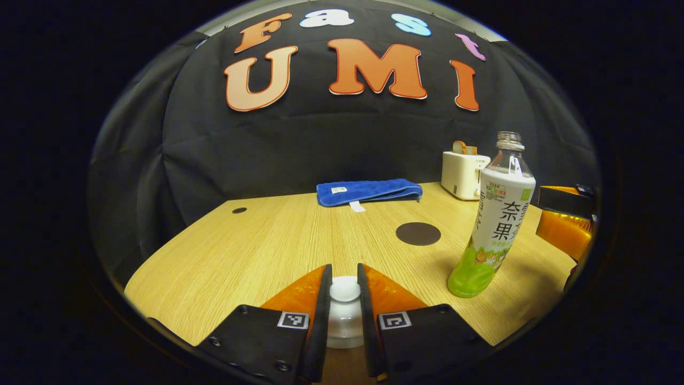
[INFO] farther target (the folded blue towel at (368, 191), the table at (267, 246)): the folded blue towel
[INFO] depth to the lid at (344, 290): 0.105 m
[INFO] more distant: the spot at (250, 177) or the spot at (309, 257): the spot at (250, 177)
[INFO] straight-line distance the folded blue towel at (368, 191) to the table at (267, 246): 0.375 m
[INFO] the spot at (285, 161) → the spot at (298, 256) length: 0.434 m
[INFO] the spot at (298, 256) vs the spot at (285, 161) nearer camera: the spot at (298, 256)
